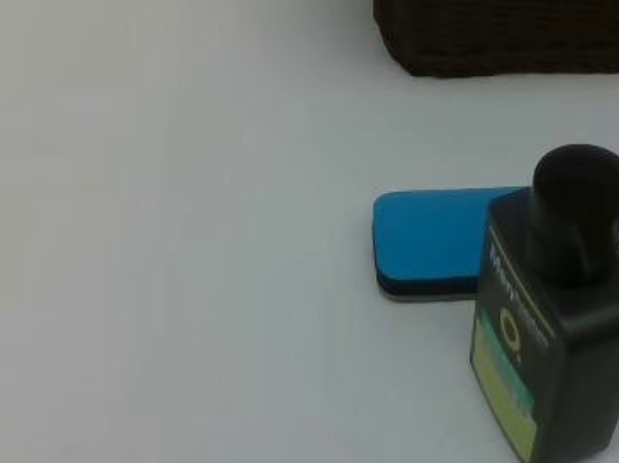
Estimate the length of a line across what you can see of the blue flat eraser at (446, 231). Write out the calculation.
Real span ~ 5.0 cm
Edges: (445, 191), (449, 299)
Apparent span = sqrt((449 - 445)**2 + (299 - 191)**2) = 108 px
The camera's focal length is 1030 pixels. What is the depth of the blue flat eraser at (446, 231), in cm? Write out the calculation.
Depth = focal length * real span / apparent span = 1030 * 5.0 / 108 = 47.7 cm
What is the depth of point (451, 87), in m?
0.523
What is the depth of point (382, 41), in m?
0.539
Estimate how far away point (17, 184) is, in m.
0.470
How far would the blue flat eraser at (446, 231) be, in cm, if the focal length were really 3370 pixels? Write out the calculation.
Depth = focal length * real span / apparent span = 3370 * 5.0 / 108 = 156.0 cm
